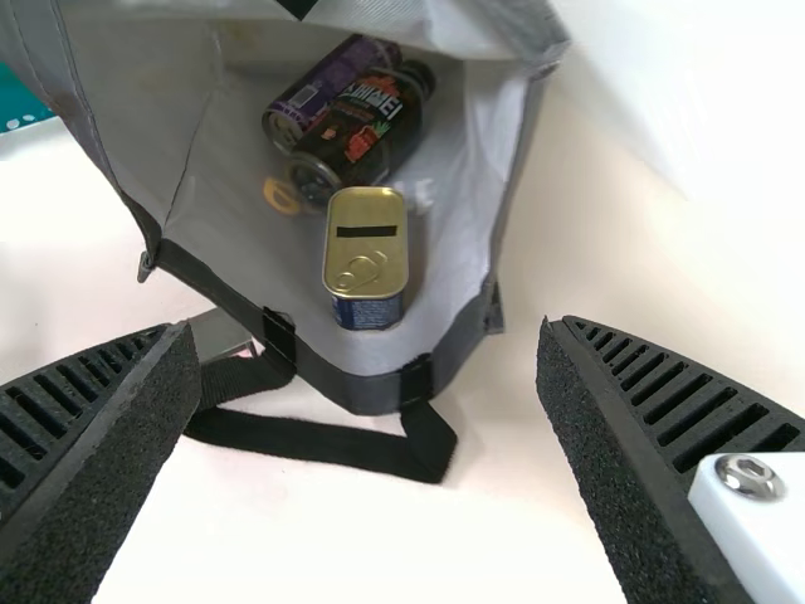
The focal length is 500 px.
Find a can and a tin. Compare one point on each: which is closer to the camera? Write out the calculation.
Can: pixel (365, 277), depth ≈ 32.7 cm
Tin: pixel (367, 132), depth ≈ 38.6 cm
Compare the depths: 32.7 < 38.6
Closer to the camera: can
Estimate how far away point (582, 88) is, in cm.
47.5
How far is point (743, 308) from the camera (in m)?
0.36
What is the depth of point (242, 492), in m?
0.30
